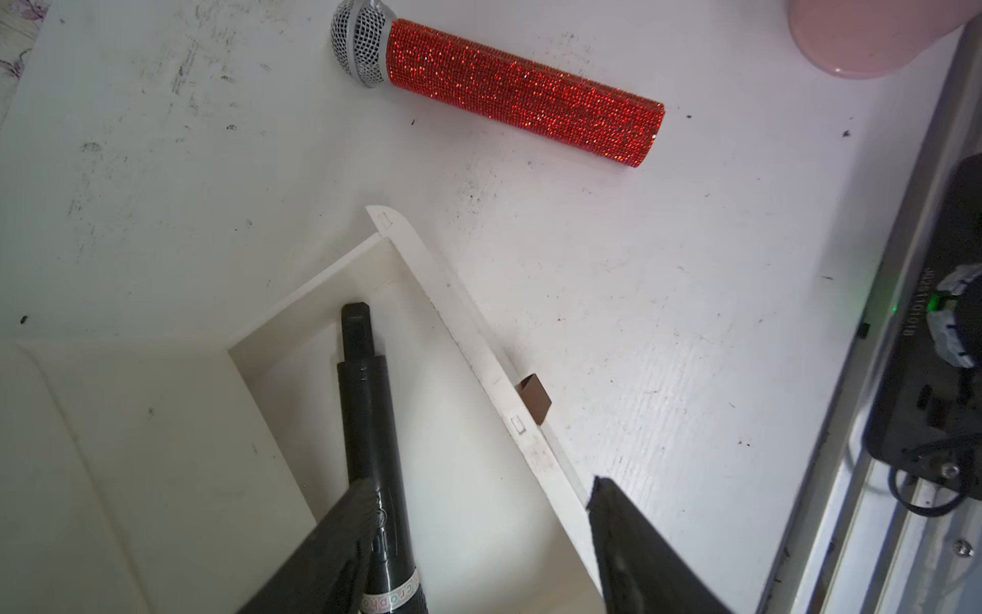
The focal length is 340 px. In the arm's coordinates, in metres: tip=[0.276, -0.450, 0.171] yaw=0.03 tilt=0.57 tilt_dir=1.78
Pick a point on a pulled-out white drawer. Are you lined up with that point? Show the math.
Pulled-out white drawer: at (477, 345)
Going straight down, the gripper lands at: (504, 423)
Error right in the picture ~ -0.014 m
Error up in the picture ~ 0.037 m
Picture right, in the arm's axes = (cos(yaw), sin(yaw)) = (cos(0.03), sin(0.03)) = (1.000, 0.030)
Picture up, in the arm's axes = (-sin(yaw), cos(yaw)) = (-0.030, 1.000)
Move = error right * picture right + error up * picture up = -0.014 * (1.000, 0.030) + 0.037 * (-0.030, 1.000) = (-0.015, 0.037) m
New position = tip + move = (0.276, -0.450) + (-0.015, 0.037) = (0.261, -0.413) m
Length of the move = sqrt((-0.015)**2 + 0.037**2) = 0.040 m
Lined up (within 0.02 m)? 0.040 >= 0.02, so no
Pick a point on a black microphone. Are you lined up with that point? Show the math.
Black microphone: at (367, 426)
Going straight down, the gripper lands at: (504, 423)
Error right in the picture ~ -0.090 m
Error up in the picture ~ -0.012 m
Picture right, in the arm's axes = (cos(yaw), sin(yaw)) = (cos(0.03), sin(0.03)) = (1.000, 0.030)
Picture up, in the arm's axes = (-sin(yaw), cos(yaw)) = (-0.030, 1.000)
Move = error right * picture right + error up * picture up = -0.090 * (1.000, 0.030) + (-0.012) * (-0.030, 1.000) = (-0.090, -0.015) m
New position = tip + move = (0.276, -0.450) + (-0.090, -0.015) = (0.186, -0.465) m
Length of the move = sqrt((-0.090)**2 + (-0.015)**2) = 0.091 m
Lined up (within 0.02 m)? 0.091 >= 0.02, so no
